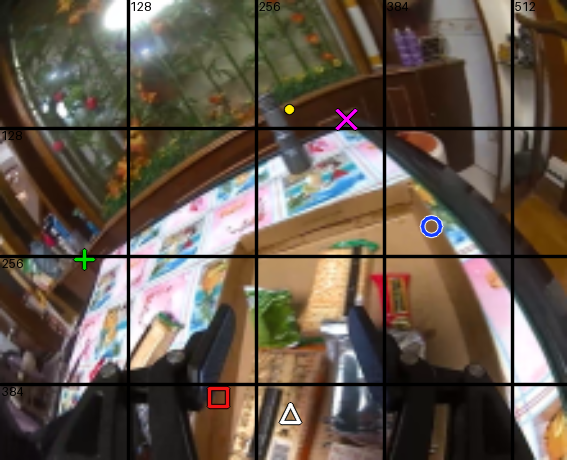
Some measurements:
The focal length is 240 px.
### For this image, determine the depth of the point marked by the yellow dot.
1098 mm

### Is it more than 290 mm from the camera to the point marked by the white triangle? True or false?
false

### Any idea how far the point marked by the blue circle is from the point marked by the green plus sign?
1729 mm

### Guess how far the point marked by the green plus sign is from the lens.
1162 mm

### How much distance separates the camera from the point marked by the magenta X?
1159 mm

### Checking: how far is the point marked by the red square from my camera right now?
163 mm

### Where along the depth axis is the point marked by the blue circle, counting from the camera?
188 mm

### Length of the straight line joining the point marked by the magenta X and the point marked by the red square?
1293 mm

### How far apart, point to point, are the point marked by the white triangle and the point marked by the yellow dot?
1210 mm

